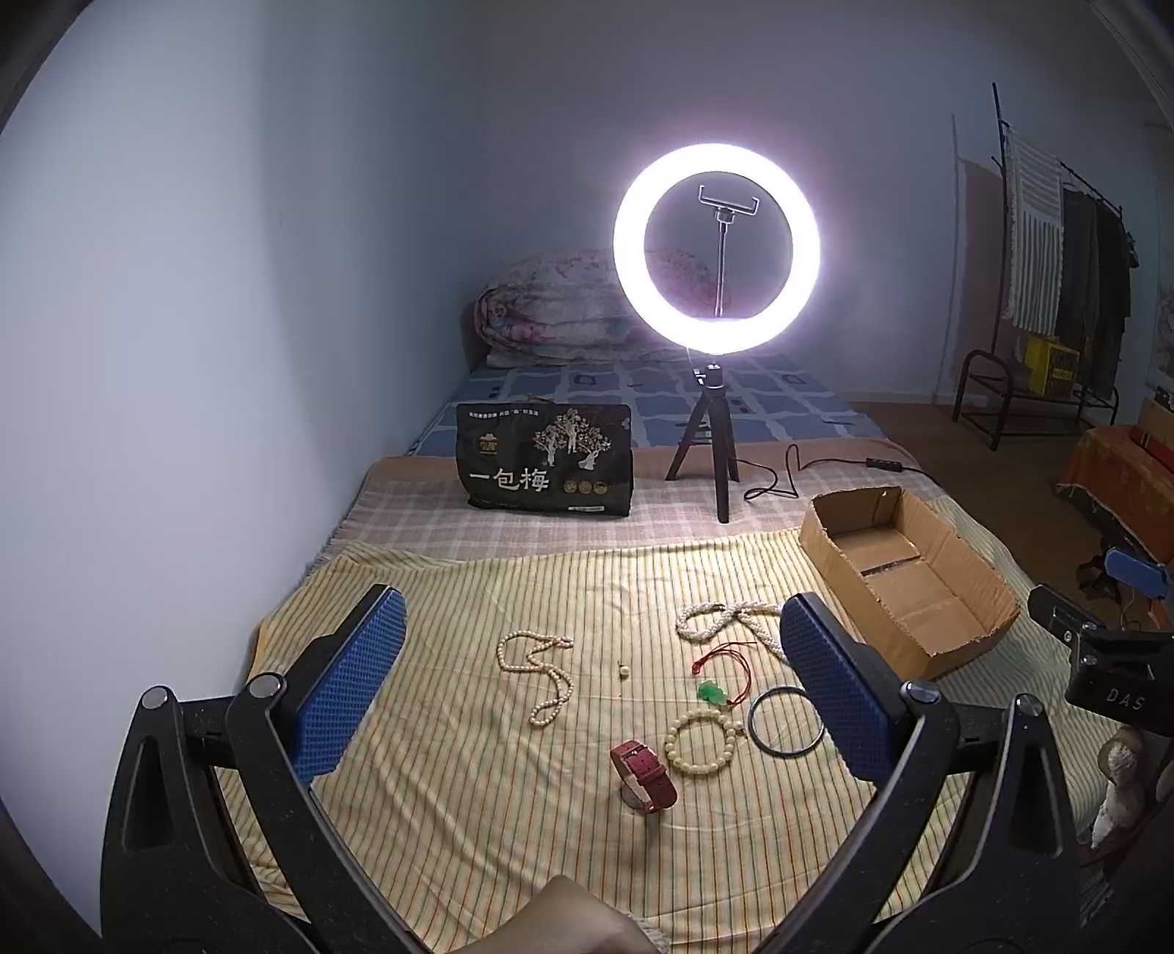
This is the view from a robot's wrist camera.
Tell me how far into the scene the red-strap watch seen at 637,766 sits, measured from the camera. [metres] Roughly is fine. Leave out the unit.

0.25

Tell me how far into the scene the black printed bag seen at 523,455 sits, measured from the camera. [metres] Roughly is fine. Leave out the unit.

0.59

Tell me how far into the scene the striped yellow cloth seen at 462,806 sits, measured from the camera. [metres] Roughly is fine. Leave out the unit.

0.26

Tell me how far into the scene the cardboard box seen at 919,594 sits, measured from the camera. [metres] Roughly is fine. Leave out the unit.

0.40

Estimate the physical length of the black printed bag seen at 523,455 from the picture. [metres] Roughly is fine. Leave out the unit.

0.24

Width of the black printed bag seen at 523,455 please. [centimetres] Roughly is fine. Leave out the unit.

14

